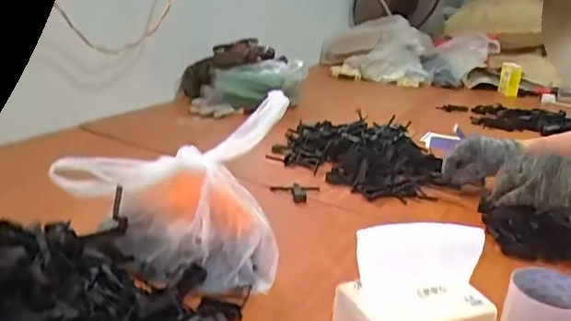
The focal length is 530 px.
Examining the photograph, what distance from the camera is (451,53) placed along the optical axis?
1913 mm

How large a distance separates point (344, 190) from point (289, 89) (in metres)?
0.56

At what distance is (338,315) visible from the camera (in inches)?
20.98

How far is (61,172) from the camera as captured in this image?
0.60 meters

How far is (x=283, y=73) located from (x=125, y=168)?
2.408 ft

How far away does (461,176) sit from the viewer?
2.974 feet

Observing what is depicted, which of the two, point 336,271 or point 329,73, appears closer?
point 336,271

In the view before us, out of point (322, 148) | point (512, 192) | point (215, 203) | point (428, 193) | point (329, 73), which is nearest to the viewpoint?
point (215, 203)

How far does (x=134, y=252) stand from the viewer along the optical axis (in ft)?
2.08

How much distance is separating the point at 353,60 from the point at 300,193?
3.680ft

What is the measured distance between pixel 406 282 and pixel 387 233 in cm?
5.0

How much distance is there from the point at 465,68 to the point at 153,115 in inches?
51.55

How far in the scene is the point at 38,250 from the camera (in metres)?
0.47

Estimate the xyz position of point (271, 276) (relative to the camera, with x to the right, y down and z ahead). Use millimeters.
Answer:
(-17, 138, 628)

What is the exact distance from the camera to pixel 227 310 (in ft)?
1.81

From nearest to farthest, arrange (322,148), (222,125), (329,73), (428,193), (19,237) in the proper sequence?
(19,237) → (428,193) → (322,148) → (222,125) → (329,73)

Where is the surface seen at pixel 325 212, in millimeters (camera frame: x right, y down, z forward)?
(64, 83, 838)

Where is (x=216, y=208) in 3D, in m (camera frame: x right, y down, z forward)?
(-0.080, 0.057, 0.615)

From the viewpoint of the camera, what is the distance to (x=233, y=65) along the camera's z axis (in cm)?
132.8

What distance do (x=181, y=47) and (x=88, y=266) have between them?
1.06 metres

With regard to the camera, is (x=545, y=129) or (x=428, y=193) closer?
(x=428, y=193)

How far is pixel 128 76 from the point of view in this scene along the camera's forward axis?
1644 millimetres

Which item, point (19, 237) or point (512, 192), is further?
point (512, 192)
